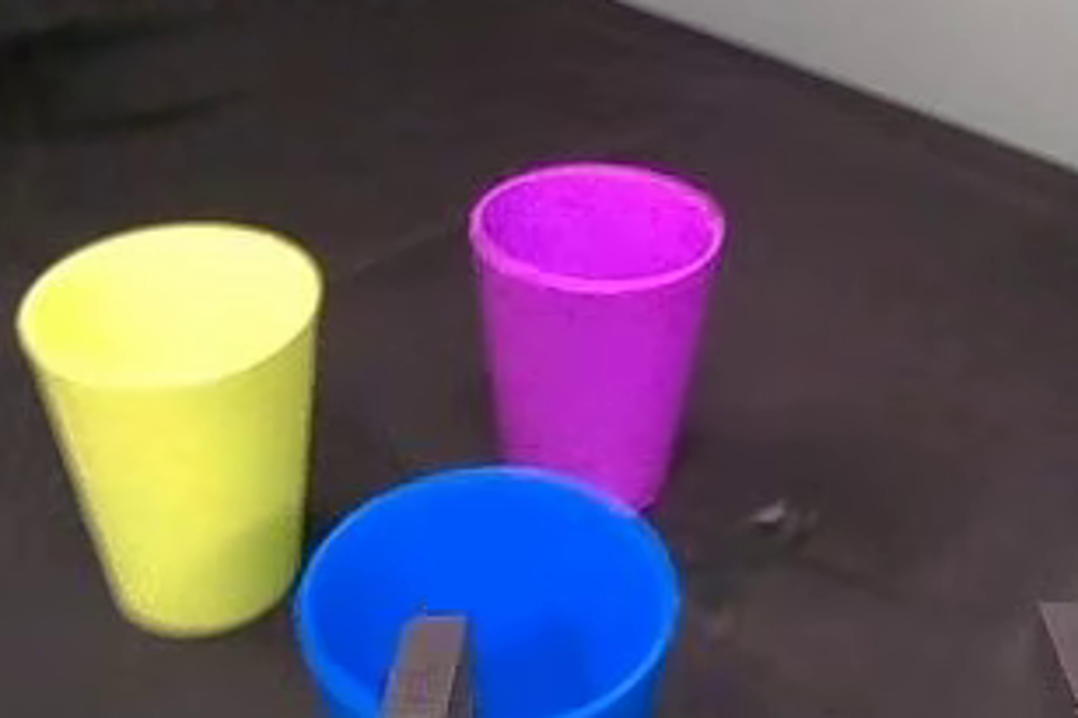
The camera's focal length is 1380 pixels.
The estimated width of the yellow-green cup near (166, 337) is 0.053 m.
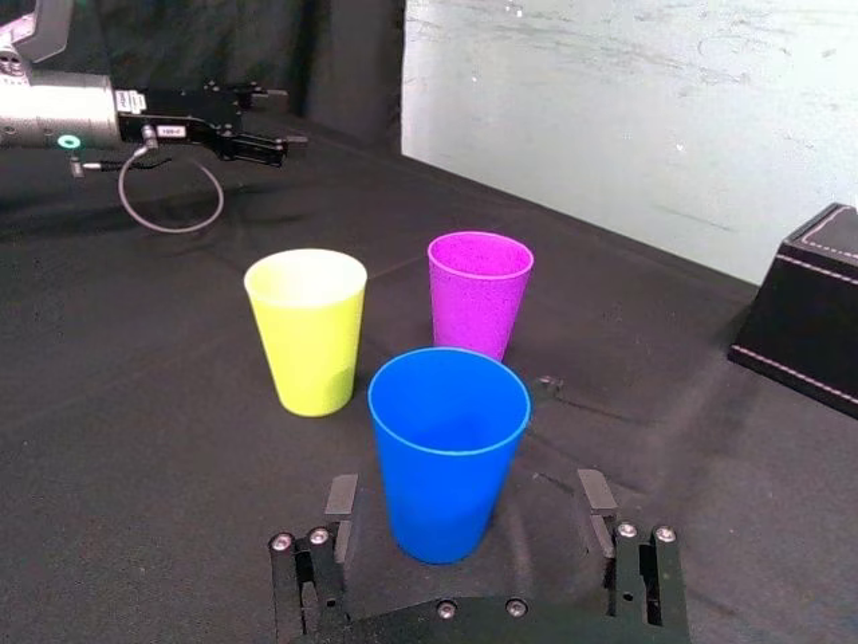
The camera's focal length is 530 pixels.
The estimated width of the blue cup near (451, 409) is 0.054 m.
